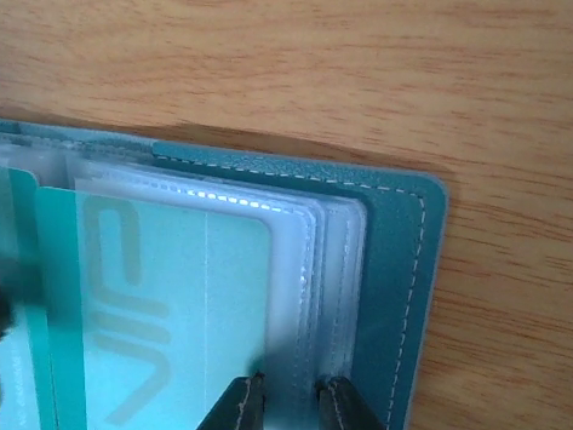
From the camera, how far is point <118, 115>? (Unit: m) 0.107 m
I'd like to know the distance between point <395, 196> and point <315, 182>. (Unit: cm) 1.5 cm
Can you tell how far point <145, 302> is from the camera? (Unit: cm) 9.9 cm
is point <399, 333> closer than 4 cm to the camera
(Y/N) N
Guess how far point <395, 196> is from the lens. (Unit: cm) 8.3 cm
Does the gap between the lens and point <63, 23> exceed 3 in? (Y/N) Y
